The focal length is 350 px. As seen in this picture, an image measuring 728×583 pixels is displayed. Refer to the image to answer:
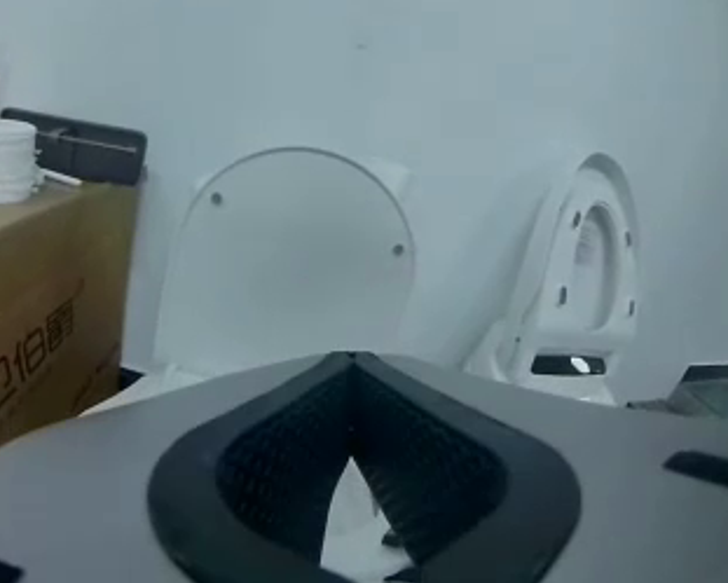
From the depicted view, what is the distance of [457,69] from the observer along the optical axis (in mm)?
668

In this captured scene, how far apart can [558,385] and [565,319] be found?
179 mm

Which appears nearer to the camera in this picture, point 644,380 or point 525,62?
point 525,62

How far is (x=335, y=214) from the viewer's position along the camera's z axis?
1.614 feet

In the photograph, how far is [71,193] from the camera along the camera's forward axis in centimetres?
43.7

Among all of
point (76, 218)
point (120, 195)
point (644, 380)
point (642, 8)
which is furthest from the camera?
point (644, 380)

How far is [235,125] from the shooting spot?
652mm

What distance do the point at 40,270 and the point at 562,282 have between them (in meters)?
0.941

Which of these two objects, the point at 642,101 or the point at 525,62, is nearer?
the point at 525,62

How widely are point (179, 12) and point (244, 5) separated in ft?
0.477

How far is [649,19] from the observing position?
67.5 cm

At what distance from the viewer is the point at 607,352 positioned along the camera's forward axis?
88.3 cm

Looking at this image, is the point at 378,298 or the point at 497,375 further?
the point at 497,375

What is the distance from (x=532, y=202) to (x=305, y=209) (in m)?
0.644

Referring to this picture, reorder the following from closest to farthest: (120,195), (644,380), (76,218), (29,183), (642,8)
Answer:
(29,183)
(76,218)
(120,195)
(642,8)
(644,380)

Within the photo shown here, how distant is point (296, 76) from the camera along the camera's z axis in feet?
2.045

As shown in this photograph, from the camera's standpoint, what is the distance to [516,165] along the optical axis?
0.797 metres

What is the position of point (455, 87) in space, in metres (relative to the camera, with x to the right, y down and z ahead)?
(0.214, -0.444, 0.687)

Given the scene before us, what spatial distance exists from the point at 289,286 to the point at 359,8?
58.8cm

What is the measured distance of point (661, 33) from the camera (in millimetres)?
700

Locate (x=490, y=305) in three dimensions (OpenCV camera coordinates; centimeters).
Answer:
(33.7, 4.7, 95.2)

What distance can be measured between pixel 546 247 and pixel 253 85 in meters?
0.719

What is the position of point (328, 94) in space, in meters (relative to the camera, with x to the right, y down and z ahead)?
(-0.073, -0.405, 0.652)
